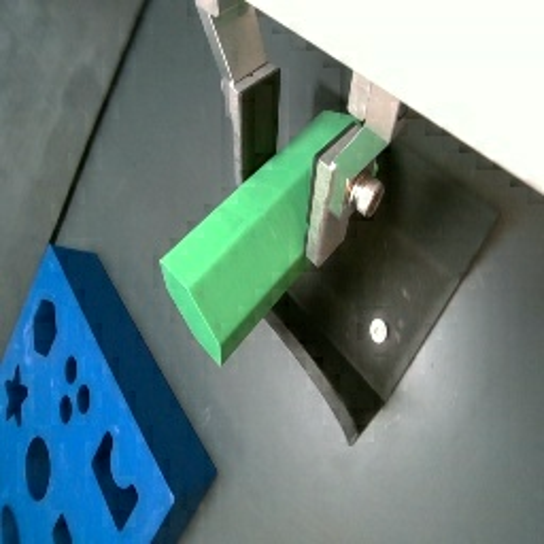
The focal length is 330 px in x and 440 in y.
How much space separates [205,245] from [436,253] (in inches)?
5.46

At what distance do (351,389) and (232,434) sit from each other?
0.120 meters

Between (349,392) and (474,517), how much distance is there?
9.1cm

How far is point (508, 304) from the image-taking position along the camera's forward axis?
185mm

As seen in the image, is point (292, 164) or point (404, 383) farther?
point (404, 383)

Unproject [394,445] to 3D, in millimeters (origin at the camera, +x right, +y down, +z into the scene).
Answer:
(81, 81, 208)

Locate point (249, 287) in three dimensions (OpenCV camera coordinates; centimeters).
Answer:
(-0.7, 0.4, 13.9)

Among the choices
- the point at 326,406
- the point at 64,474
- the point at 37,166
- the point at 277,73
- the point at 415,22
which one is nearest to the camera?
the point at 415,22

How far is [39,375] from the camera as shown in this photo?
1.035 feet

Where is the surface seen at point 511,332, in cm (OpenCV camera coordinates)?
(13.7, 2.4, 18.4)

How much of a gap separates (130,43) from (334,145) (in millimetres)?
343

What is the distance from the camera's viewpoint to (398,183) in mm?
207

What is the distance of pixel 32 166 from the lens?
376 mm

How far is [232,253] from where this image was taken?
136 millimetres

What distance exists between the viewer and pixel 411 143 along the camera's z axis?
0.218 meters

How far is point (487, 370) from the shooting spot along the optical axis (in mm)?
187

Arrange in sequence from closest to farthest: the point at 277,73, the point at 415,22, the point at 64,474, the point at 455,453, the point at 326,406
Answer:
the point at 415,22 < the point at 277,73 < the point at 455,453 < the point at 326,406 < the point at 64,474

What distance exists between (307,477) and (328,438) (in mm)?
27

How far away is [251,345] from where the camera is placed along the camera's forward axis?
26.3cm

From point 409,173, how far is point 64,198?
1.243 feet

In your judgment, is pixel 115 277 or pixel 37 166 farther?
pixel 37 166

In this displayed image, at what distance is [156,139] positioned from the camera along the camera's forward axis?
33.5 cm

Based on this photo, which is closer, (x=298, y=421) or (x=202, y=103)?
(x=298, y=421)
